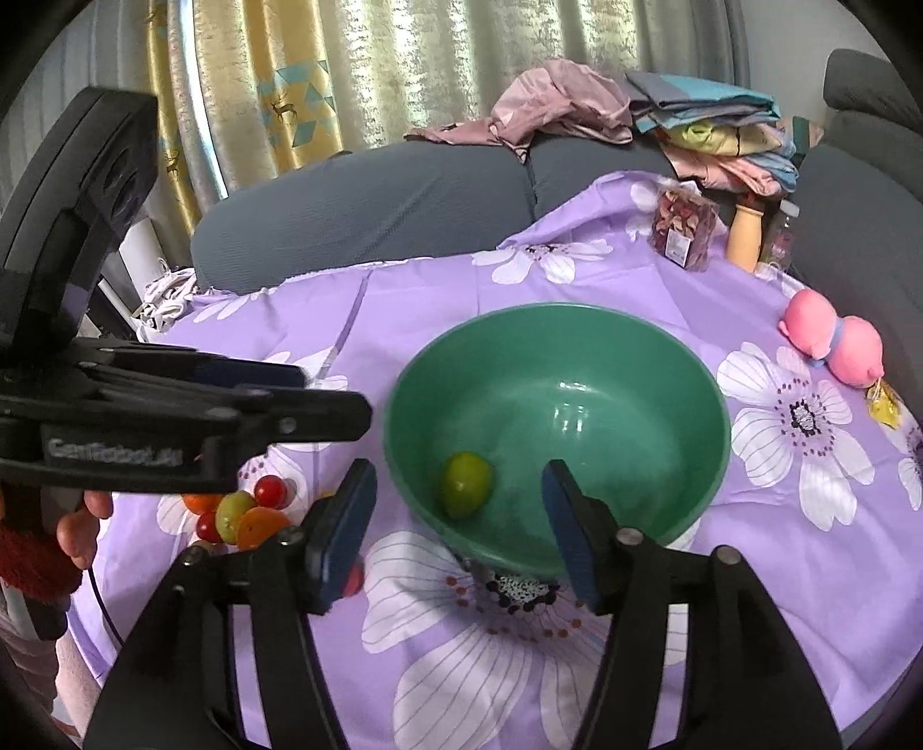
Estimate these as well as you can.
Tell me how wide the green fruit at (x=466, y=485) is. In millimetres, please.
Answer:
~32mm
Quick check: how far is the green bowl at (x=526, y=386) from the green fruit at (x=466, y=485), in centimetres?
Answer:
~11.3cm
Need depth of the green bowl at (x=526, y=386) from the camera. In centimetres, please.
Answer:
~29.3cm
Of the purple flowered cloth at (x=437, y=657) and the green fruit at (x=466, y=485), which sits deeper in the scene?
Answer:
the green fruit
